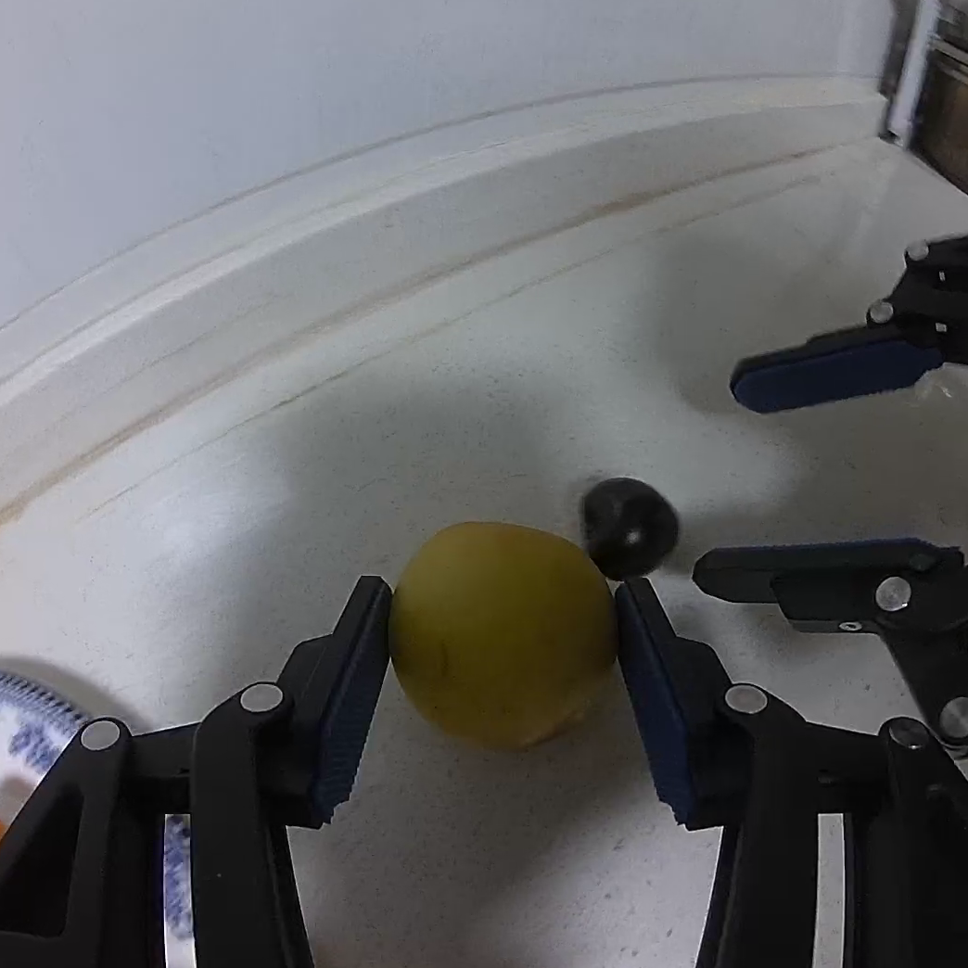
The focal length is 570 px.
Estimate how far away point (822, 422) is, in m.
0.19
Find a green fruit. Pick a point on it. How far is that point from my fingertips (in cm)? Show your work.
Where the fingertips would meet: pixel (501, 595), depth ≈ 13.1 cm
Green fruit: pixel (501, 613), depth ≈ 10.3 cm
Ahead = object depth - fingertip depth = 10.3 - 13.1 = -2.8 cm
Right of the fingertips ≈ 0.0 cm
Down from the fingertips ≈ -0.4 cm
Straight-line distance = sqrt(ahead^2 + right^2 + down^2) = sqrt((-2.8)^2 + 0.0^2 + (-0.4)^2) = 2.8 cm
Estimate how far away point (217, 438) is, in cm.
18.9
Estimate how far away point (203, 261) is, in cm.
17.9
